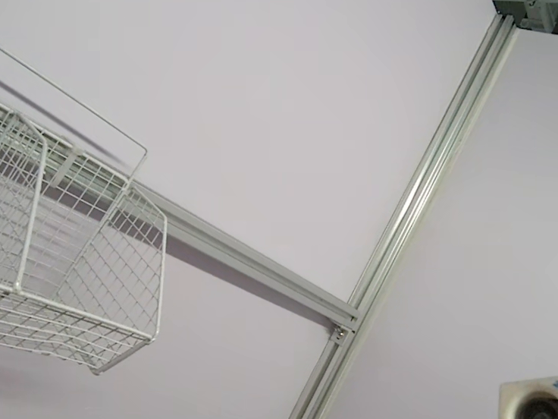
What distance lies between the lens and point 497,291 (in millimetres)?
709

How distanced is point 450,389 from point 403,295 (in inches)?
6.42

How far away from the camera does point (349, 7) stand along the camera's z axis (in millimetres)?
667

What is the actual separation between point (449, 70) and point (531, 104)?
0.477 ft

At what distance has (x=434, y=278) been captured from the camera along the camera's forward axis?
783 mm

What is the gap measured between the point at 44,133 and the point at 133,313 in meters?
0.184

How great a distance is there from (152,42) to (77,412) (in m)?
0.371

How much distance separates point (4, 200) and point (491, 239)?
0.625m

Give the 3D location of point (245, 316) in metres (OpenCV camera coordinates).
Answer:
(-0.041, 0.136, 0.694)

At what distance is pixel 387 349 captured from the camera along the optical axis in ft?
2.547

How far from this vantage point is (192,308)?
63.5 cm

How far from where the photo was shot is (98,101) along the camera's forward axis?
19.66 inches

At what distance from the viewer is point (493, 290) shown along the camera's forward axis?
0.714 m

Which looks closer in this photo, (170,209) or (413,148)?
(170,209)

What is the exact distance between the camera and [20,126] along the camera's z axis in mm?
441

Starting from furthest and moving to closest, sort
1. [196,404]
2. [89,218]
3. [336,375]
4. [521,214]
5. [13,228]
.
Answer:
1. [336,375]
2. [521,214]
3. [196,404]
4. [89,218]
5. [13,228]

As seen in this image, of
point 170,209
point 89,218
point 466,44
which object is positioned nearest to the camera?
point 89,218

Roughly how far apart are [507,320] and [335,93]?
15.04 inches

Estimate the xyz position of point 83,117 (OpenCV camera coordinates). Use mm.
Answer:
(-169, -74, 493)

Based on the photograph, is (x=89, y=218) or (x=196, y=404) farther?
(x=196, y=404)

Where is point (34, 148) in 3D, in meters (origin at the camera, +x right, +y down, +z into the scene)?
(-0.194, -0.044, 0.454)

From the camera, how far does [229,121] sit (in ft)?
1.943

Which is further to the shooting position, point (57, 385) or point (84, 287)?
point (57, 385)
